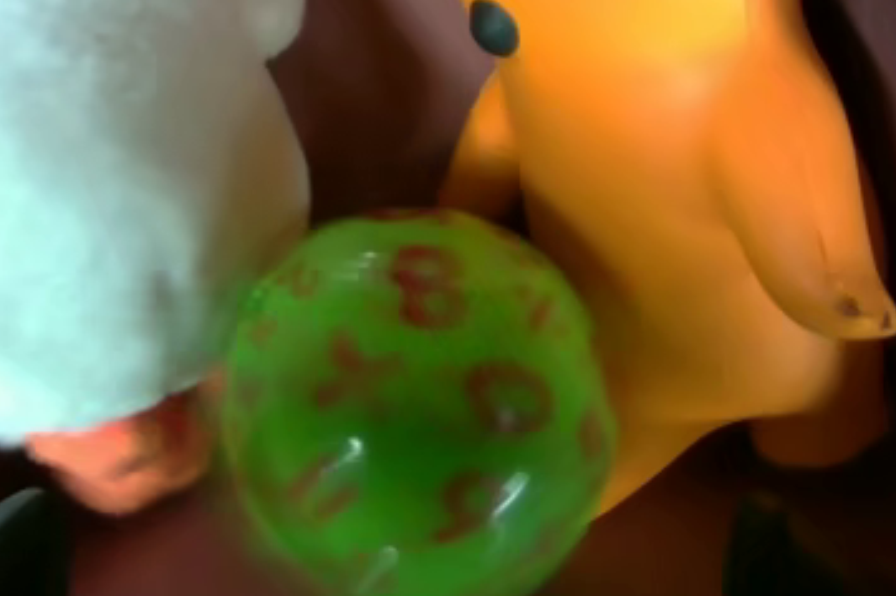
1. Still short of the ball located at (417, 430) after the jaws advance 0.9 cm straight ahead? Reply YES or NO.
YES
